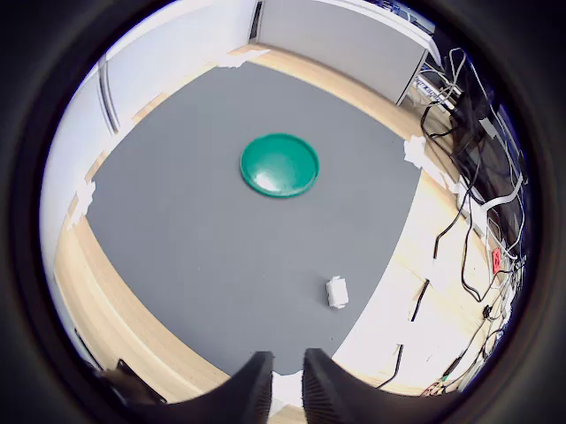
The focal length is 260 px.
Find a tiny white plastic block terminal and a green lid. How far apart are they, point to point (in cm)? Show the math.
Tiny white plastic block terminal: at (337, 291), depth ≈ 21.0 cm
Green lid: at (279, 167), depth ≈ 27.1 cm
Gap across the image ≈ 13.0 cm
Depth gap = 27.1 - 21.0 = 6.1 cm
Distance = √(gap across the image² + depth gap²) = √(13.0² + 6.1²) = 14.4 cm
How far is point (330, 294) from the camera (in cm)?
22.1
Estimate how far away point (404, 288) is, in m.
0.239
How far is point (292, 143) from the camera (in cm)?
28.5
